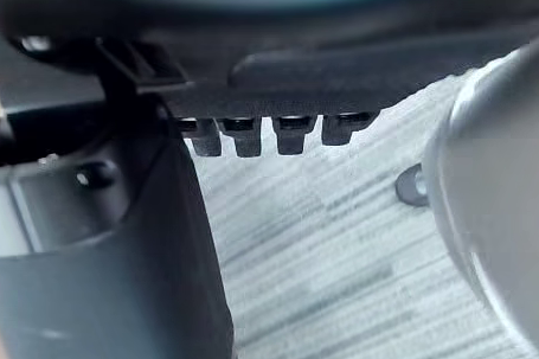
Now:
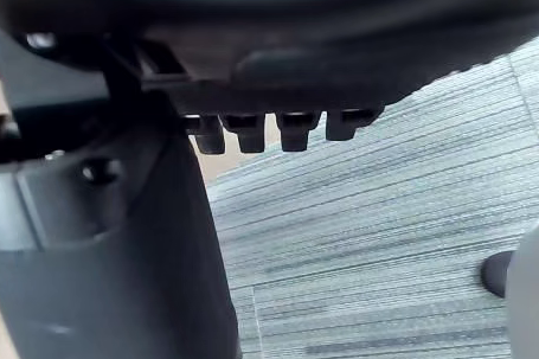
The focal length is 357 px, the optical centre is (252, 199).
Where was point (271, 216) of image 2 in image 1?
hidden
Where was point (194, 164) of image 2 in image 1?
on the gripper
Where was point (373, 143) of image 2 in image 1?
hidden
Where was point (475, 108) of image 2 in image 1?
hidden
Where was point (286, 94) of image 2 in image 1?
on the gripper
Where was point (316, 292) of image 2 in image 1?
hidden
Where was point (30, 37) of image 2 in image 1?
on the gripper
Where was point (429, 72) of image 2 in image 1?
on the gripper
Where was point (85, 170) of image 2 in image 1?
on the gripper
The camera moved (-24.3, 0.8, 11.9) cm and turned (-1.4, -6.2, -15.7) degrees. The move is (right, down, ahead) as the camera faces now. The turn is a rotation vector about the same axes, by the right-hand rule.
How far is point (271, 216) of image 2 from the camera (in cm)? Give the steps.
Same point in image 1: hidden, so can't triangulate
Depth by eye: about 64.2 cm
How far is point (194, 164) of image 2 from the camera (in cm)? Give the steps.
Same point in image 1: it moves with the camera, so can't triangulate
Depth by eye: about 7.3 cm
